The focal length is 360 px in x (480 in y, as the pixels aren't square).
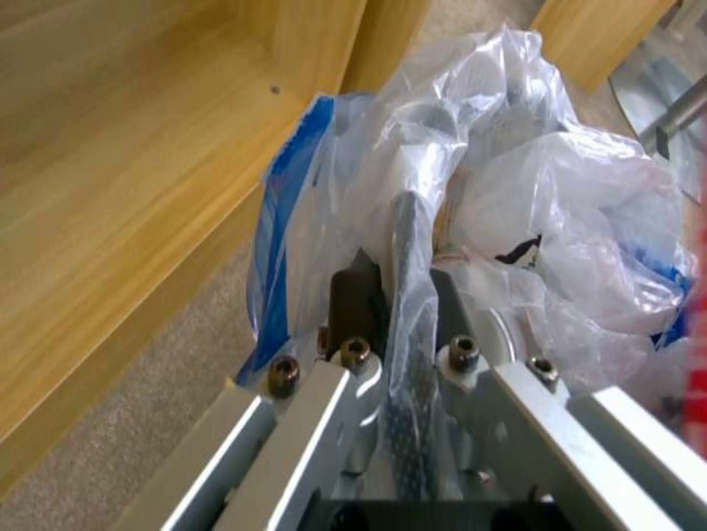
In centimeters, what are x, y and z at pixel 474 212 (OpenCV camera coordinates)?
(6.0, -2.0, 17.5)

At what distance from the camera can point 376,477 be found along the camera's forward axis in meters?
0.10

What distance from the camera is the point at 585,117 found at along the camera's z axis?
1.00 m

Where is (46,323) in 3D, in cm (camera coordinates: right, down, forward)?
(-27.8, 3.8, 32.3)

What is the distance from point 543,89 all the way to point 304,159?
12.0 centimetres

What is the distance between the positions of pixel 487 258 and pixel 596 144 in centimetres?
7.5

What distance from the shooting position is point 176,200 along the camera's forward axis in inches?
16.09

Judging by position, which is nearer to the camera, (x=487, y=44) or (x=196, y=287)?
(x=487, y=44)

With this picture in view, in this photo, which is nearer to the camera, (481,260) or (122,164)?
(481,260)

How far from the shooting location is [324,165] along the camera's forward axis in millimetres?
165

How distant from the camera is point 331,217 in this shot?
0.509 feet

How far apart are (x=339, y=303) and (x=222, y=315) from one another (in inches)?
15.93

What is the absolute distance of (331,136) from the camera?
167 millimetres

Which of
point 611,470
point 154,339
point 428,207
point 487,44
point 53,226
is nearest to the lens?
point 611,470

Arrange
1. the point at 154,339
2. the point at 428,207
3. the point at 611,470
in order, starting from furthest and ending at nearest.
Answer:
the point at 154,339 → the point at 428,207 → the point at 611,470

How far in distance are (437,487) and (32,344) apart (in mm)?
375

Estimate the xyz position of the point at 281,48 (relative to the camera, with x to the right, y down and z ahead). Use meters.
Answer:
(-0.105, -0.248, 0.538)

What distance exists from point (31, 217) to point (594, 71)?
125.9 cm

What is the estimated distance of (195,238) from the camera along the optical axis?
1.321 ft

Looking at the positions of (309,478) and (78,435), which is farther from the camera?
(78,435)

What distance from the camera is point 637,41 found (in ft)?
3.06

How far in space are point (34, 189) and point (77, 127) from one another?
2.77 inches

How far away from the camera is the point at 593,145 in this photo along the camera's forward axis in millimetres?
179
